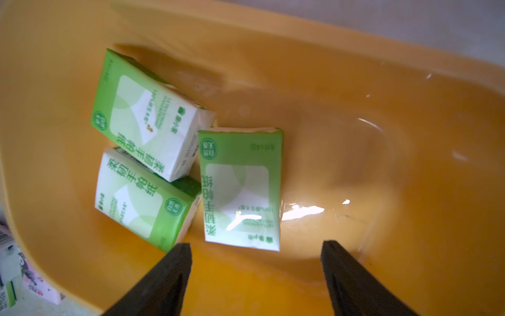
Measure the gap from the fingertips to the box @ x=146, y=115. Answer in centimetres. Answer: That's about 10.5 centimetres.
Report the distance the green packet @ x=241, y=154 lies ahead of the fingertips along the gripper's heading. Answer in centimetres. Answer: That'd be 3.3 centimetres.
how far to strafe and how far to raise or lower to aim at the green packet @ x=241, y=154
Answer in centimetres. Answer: Slide 0.8 centimetres to the left and 4.1 centimetres up.
